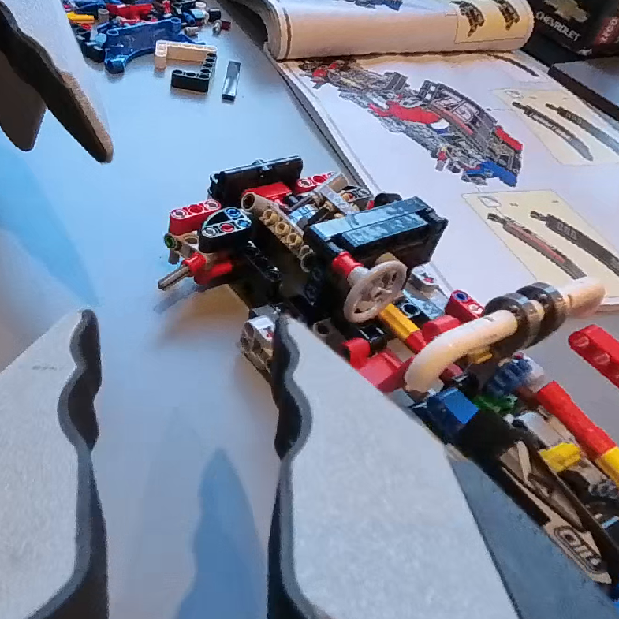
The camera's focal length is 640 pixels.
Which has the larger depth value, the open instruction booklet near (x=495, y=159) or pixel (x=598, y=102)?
pixel (x=598, y=102)
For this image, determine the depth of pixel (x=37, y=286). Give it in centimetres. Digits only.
24.6
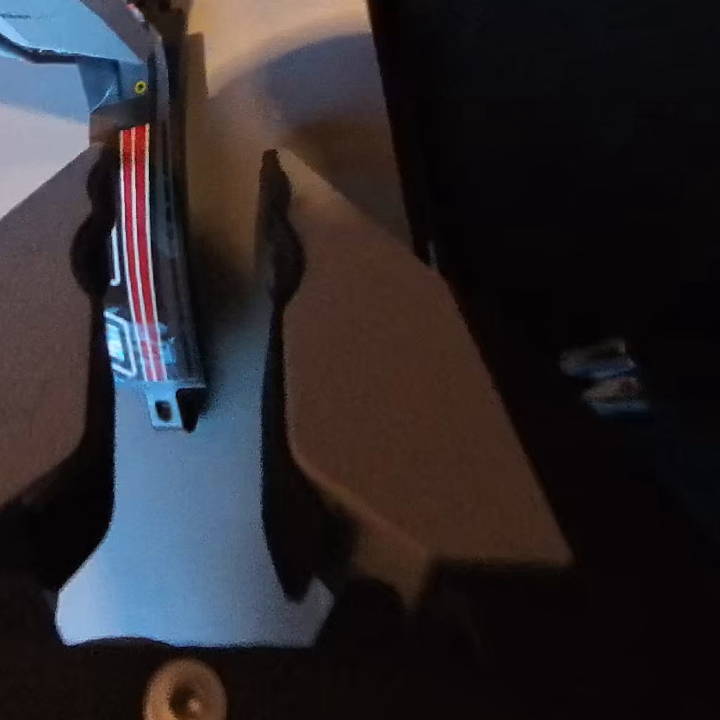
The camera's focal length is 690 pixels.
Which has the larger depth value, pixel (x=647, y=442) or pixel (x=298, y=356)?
pixel (x=647, y=442)
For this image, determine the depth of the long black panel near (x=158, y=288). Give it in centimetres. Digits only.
14.0
